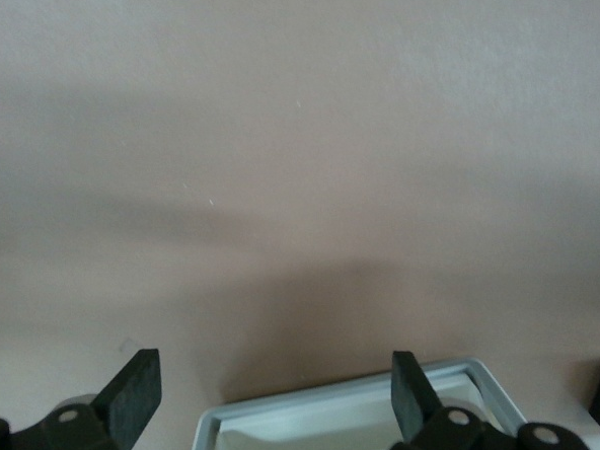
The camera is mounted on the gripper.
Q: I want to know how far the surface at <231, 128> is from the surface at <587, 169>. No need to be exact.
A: roughly 30 cm
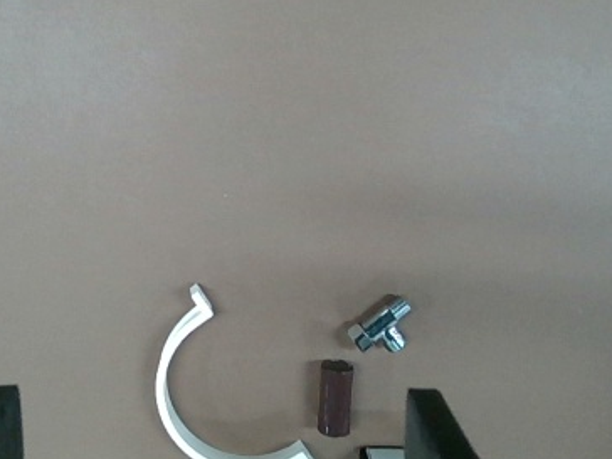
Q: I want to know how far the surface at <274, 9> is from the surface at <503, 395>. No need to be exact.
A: roughly 41 cm
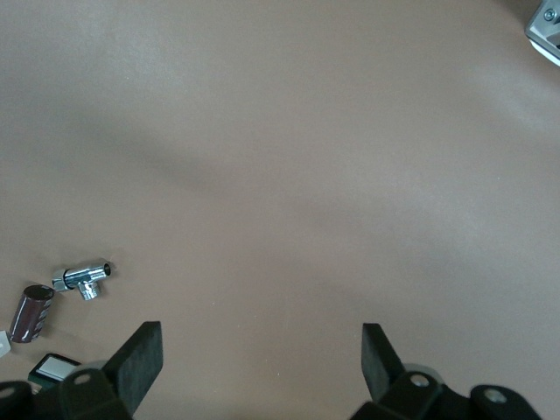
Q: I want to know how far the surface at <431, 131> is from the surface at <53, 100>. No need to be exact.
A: roughly 41 cm
